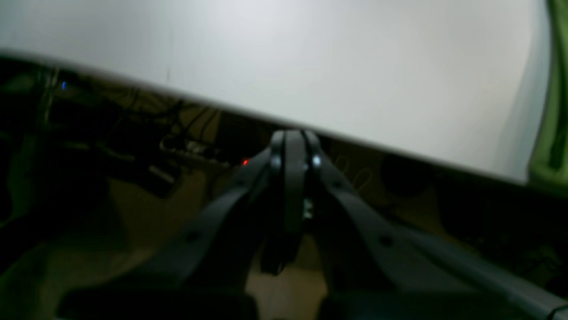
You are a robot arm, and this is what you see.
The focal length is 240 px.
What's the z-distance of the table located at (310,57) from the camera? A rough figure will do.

16 cm

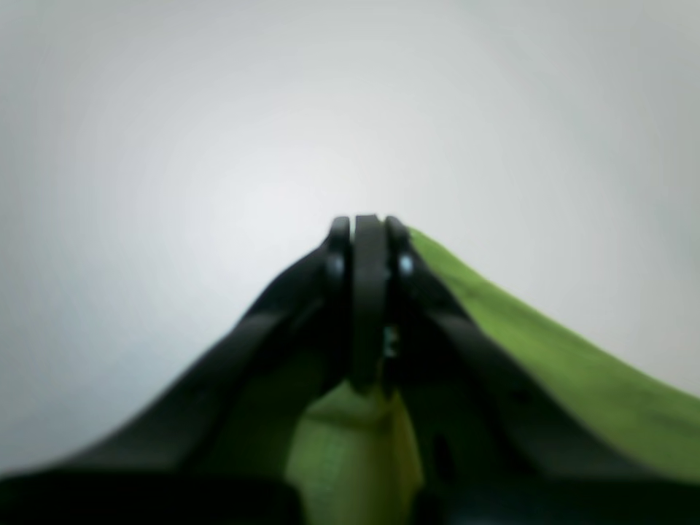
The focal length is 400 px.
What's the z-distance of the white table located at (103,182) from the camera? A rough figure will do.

12 cm

